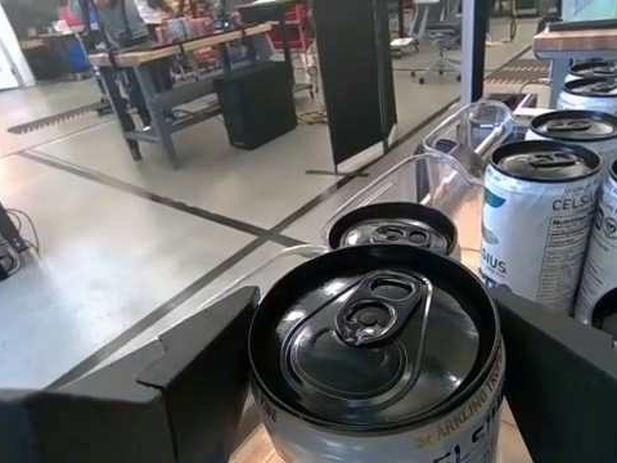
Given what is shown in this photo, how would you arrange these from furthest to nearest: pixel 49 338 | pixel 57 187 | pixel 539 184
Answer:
pixel 57 187
pixel 49 338
pixel 539 184

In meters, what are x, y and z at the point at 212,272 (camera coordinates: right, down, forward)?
(-0.457, 0.196, 2.045)

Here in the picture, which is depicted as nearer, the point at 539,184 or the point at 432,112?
the point at 539,184

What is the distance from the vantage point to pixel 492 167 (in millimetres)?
217

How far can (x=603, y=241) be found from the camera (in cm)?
19.3

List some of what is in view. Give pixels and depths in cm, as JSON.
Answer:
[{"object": "can", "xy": [375, 340], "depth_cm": 8.6}]

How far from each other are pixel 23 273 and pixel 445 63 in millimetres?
4180

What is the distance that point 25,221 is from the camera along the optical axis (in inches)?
113.17

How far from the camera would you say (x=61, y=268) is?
2.322m

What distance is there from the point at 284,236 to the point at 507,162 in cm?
201.3

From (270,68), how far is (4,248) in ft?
7.098

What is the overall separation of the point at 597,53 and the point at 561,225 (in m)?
1.453

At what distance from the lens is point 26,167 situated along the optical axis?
12.656ft

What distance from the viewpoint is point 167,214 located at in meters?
2.687

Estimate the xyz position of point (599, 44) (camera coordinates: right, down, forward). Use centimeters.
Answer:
(92.7, -59.7, 125.3)

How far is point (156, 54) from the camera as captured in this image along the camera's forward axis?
305.0 cm

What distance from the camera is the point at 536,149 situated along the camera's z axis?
22.3cm

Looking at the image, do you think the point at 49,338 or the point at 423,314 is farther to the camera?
the point at 49,338
